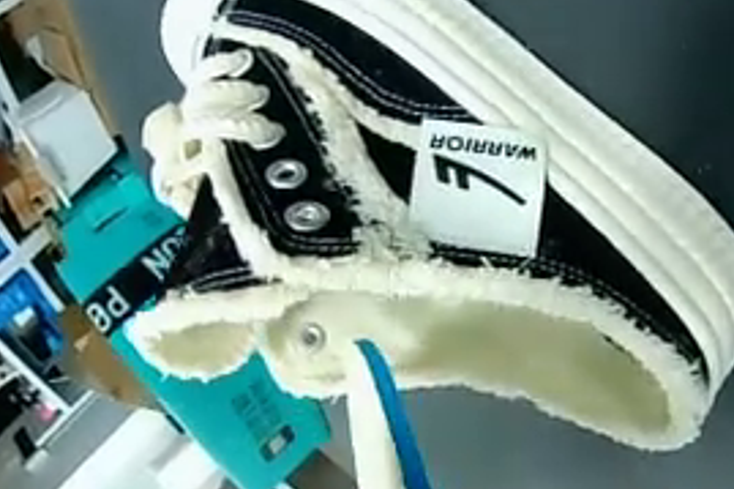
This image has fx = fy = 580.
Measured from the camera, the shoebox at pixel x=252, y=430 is 586 mm away.
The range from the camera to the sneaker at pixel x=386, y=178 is 147 mm.
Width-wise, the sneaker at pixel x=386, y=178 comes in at 120 mm.
